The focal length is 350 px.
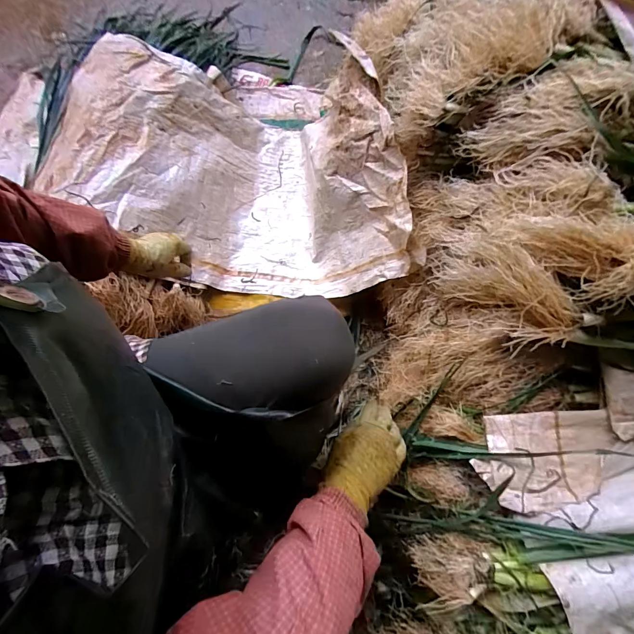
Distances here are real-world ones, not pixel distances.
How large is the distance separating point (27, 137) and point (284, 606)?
107.1 cm

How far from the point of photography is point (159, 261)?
544 millimetres

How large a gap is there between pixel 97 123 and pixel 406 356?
720 mm

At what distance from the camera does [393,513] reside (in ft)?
1.859

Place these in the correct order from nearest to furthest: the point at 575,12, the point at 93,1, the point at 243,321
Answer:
the point at 243,321
the point at 575,12
the point at 93,1

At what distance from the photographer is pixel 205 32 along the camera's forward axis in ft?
2.989

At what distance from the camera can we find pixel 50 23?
3.153ft

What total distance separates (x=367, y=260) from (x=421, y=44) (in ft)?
1.114

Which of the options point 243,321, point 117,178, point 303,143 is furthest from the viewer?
point 303,143

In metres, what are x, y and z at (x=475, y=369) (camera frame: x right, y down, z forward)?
(0.236, 0.078, 0.523)

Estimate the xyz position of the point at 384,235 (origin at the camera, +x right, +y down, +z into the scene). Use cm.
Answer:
(12.0, -14.5, 62.9)

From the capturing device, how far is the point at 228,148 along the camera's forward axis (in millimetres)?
808

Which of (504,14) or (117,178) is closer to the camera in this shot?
(504,14)

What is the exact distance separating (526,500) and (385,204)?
0.489 meters

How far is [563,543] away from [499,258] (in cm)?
36.7

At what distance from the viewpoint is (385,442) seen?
0.446 meters

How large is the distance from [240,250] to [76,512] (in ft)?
2.154

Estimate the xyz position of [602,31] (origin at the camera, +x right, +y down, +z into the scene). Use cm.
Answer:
(39.7, -39.6, 48.8)

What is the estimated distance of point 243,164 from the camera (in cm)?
83.0

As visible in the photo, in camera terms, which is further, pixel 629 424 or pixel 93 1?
pixel 93 1

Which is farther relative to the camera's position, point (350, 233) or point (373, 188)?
point (350, 233)

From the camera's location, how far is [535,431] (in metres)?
0.501

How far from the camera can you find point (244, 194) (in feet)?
2.716
